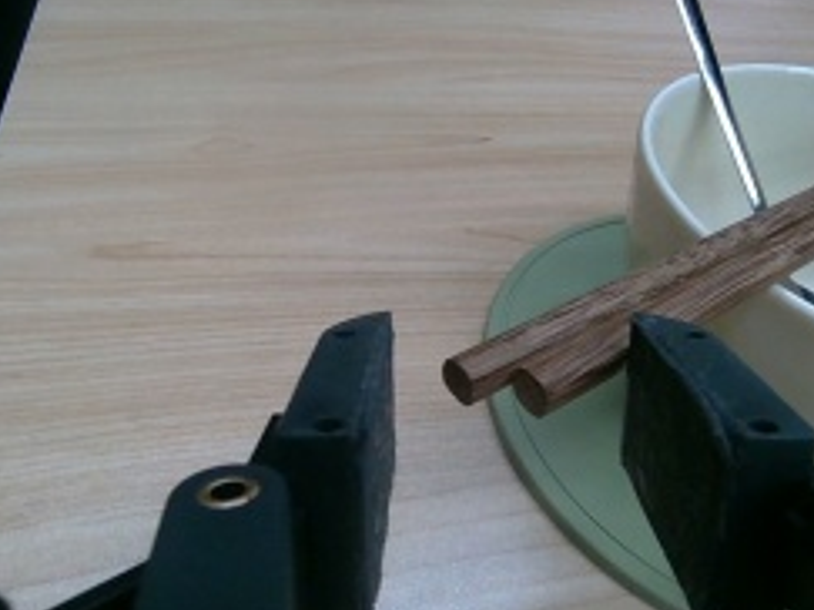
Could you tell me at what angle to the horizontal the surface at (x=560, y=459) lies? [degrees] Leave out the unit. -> 2
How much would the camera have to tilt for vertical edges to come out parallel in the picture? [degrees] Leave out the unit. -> 43
